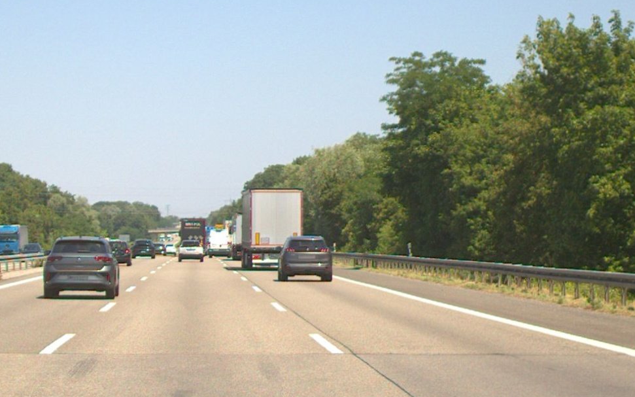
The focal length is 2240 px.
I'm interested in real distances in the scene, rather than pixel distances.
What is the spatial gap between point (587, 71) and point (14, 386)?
185 ft

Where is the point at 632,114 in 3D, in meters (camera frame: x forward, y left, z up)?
(73.45, -10.24, 2.70)

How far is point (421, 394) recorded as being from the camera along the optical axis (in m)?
20.4

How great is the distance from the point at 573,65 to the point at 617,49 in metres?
1.78

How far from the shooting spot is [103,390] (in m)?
20.9

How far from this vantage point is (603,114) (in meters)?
74.2

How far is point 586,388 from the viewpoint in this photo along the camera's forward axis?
21534 mm

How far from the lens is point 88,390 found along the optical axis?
20.9 meters

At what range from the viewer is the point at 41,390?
20915 millimetres

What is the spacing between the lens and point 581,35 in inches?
3030

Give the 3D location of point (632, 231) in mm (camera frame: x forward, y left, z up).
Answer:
(74558, -10397, -1071)

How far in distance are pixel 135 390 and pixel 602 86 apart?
56604 millimetres

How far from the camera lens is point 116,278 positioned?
174ft

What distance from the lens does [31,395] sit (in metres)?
20.0

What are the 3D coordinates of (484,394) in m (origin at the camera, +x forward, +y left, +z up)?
(20.36, -1.51, -1.77)
